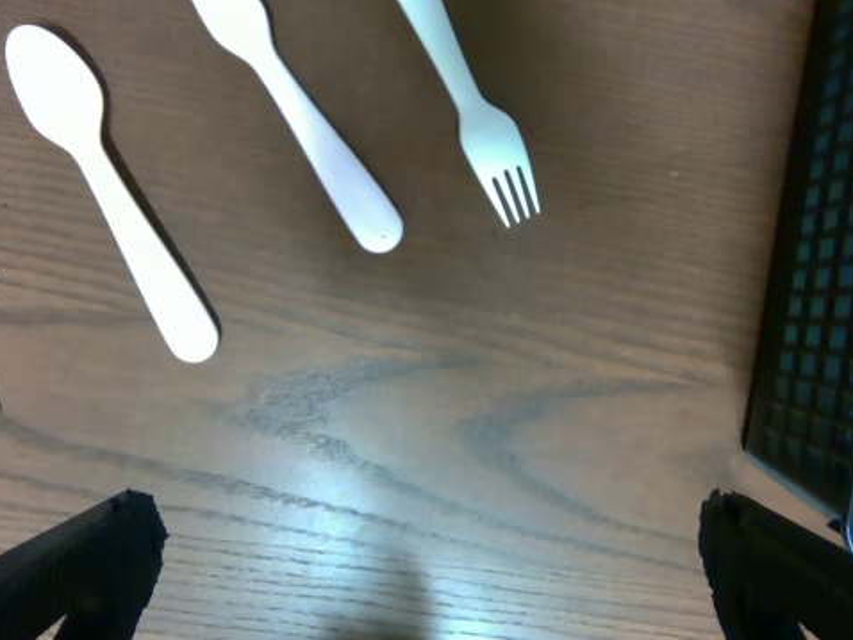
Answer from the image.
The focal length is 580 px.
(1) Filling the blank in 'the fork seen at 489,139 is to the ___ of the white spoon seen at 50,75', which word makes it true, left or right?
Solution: Right.
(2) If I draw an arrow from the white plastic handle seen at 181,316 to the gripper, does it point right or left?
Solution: Right.
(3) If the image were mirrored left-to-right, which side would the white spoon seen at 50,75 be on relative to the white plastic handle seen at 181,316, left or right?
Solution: Right.
